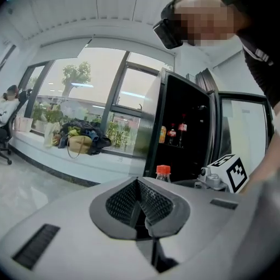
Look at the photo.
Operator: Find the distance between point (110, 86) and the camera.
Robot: 41.8 in
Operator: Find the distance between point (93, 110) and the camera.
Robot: 41.3 in
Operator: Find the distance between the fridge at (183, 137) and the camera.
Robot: 20.9 in
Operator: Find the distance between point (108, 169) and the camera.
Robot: 32.8 in
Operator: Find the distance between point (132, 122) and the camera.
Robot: 46.6 in
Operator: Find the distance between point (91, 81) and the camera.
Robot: 39.9 in
